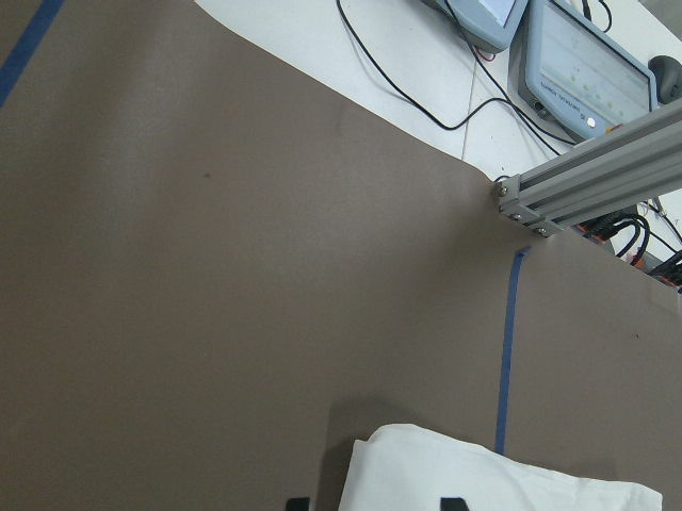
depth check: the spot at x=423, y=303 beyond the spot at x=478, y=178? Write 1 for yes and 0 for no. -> 0
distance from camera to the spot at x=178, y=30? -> Depth: 33.8 cm.
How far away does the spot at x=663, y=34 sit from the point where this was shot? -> About 101.1 cm.
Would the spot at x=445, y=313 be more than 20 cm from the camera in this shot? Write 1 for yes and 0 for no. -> 1
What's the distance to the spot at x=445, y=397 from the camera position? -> Looks like 37.5 cm.
